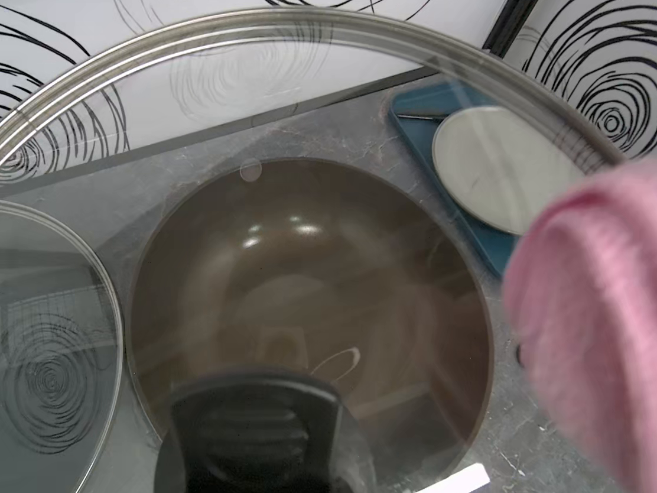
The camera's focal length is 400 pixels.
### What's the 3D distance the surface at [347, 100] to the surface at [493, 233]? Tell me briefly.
About 27.0 centimetres.

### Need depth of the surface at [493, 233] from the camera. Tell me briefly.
52.6 centimetres.

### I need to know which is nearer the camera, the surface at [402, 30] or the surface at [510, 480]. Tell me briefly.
The surface at [402, 30] is nearer the lens.

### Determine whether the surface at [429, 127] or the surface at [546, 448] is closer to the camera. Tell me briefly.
Pretty sure it's the surface at [546, 448].

